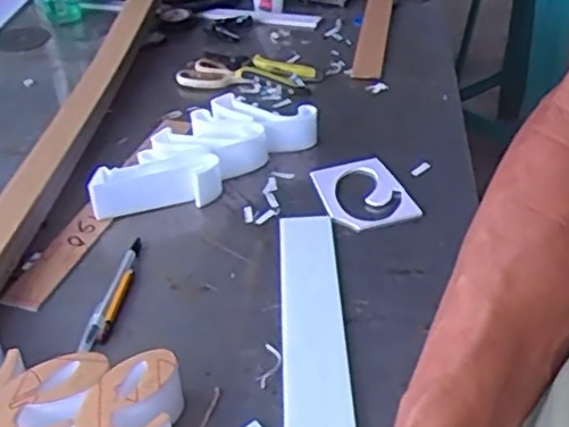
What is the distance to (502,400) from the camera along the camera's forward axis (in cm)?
31.9

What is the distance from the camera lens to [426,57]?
102.7cm

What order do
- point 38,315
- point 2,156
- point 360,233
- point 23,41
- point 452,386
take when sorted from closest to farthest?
point 452,386 < point 38,315 < point 360,233 < point 2,156 < point 23,41

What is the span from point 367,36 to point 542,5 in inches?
37.48

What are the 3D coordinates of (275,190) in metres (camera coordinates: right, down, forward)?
(-0.009, -0.024, 0.753)

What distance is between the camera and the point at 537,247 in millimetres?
330

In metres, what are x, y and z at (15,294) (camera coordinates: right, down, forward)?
(-0.238, 0.072, 0.640)

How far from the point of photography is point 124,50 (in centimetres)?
101.6

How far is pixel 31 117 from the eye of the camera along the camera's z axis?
89.6 centimetres

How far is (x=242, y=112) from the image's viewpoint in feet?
2.67

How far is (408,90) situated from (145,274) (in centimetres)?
46.4

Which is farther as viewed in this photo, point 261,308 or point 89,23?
point 89,23

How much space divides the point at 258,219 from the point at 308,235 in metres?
0.06

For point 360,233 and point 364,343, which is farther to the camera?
point 360,233

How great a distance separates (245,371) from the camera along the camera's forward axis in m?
0.56

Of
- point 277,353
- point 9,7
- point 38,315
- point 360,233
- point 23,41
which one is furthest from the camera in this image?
point 9,7

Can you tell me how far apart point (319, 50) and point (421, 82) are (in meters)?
0.17

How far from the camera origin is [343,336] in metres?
0.58

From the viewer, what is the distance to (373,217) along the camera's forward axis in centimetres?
71.5

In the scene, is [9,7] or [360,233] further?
[9,7]

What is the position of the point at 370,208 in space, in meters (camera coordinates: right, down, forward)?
(0.087, -0.005, 0.726)

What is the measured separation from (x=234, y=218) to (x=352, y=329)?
197 mm

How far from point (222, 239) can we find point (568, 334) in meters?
0.41
